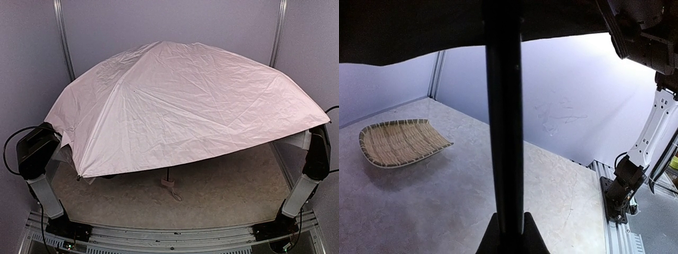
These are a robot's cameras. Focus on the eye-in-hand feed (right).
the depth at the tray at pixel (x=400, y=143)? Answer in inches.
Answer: That's 15.8 inches.
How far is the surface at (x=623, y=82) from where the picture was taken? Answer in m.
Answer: Around 0.559 metres.
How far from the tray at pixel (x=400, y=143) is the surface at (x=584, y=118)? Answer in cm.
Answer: 59.4 centimetres or so.
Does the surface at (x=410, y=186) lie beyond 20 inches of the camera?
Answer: No
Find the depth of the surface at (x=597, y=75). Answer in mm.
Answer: Estimated at 580 millimetres.
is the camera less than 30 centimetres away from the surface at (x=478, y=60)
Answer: No
